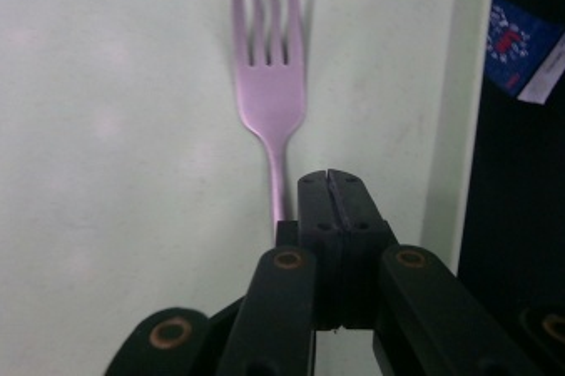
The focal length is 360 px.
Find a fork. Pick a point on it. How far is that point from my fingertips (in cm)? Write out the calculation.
Where the fingertips would meet: at (328, 199), depth ~ 11.4 cm
Fork: at (269, 66), depth ~ 13.0 cm
Ahead = object depth - fingertip depth = 13.0 - 11.4 = 1.6 cm
Right of the fingertips ~ -1.9 cm
Down from the fingertips ~ -4.7 cm
Total distance = sqrt(ahead**2 + right**2 + down**2) = sqrt(1.6**2 + (-1.9)**2 + (-4.7)**2) = 5.3 cm
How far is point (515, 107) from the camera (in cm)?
15.9
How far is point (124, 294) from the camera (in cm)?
12.0
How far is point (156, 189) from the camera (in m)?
0.123
